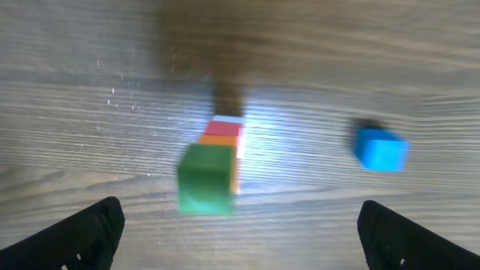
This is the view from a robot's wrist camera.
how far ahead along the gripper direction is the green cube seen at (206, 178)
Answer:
About 1.6 centimeters.
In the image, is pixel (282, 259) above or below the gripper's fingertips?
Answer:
Pixel (282, 259) appears below the gripper's fingertips in the image.
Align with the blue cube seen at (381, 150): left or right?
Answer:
For the blue cube seen at (381, 150), it's right.
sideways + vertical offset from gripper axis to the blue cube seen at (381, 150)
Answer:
Shift 10.7 centimeters right and 2.3 centimeters down.
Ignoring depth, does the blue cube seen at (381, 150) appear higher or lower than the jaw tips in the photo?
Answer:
In the photo, the blue cube seen at (381, 150) appears higher than the jaw tips.
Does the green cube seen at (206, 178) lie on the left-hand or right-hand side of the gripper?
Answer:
left
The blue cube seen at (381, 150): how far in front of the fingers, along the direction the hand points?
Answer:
Roughly 8.8 centimeters ahead of the tips.
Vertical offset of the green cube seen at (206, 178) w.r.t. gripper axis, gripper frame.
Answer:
Offset is 0.5 centimeters up.
